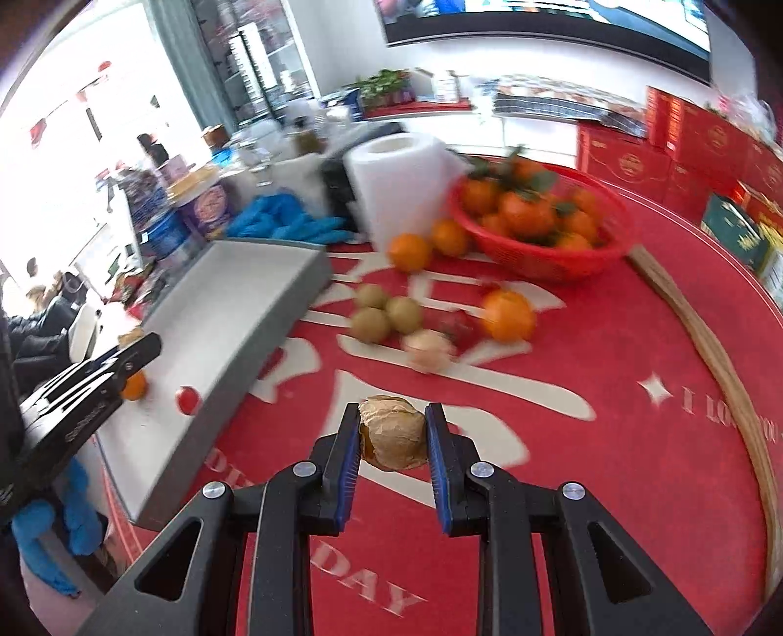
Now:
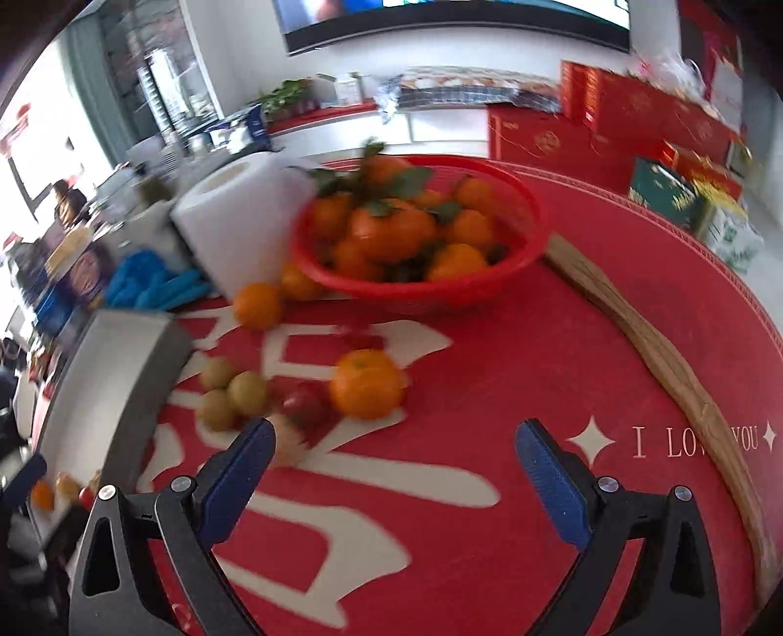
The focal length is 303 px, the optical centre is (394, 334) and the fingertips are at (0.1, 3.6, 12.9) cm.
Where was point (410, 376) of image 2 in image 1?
[533, 322]
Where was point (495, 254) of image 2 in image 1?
[597, 245]
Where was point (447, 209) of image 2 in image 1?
[565, 207]
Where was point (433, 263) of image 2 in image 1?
[558, 242]
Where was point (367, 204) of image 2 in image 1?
[516, 190]
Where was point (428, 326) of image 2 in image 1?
[546, 290]
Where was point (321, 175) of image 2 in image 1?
[476, 162]
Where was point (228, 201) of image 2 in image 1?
[400, 164]
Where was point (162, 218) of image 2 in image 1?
[315, 167]
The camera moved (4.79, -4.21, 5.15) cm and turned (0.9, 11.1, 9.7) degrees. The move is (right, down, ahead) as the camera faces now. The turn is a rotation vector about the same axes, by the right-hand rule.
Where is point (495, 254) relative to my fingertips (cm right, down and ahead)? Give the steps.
Match in image 1: (597, 245)
Lens distortion: too large to triangulate
Depth by eye ≈ 17.9 cm
Right of the camera ≈ 6.4 cm
Down from the camera ≈ -5.0 cm
From the fingertips = (right, down, depth) - fingertips = (6.4, -5.0, 17.9) - (0.1, 3.6, 12.9) = (6.3, -8.6, 5.0) cm
Would the fingertips close on that exact spot? no
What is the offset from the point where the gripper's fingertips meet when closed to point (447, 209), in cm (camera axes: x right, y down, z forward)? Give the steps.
Match in image 1: (565, 207)
Lens distortion: too large to triangulate
Depth by eye ≈ 18.2 cm
Right of the camera ≈ 3.4 cm
Down from the camera ≈ -8.1 cm
From the fingertips = (right, down, depth) - fingertips = (3.4, -8.1, 18.2) - (0.1, 3.6, 12.9) = (3.3, -11.7, 5.3) cm
Would the fingertips close on that exact spot? no
